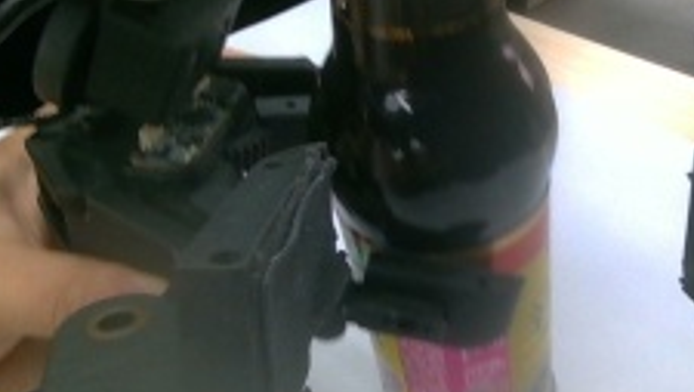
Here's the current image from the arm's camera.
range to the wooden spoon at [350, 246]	Wooden spoon not found
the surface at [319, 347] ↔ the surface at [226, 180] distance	6 inches
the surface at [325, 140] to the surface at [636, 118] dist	13 inches
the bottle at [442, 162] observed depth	6 inches
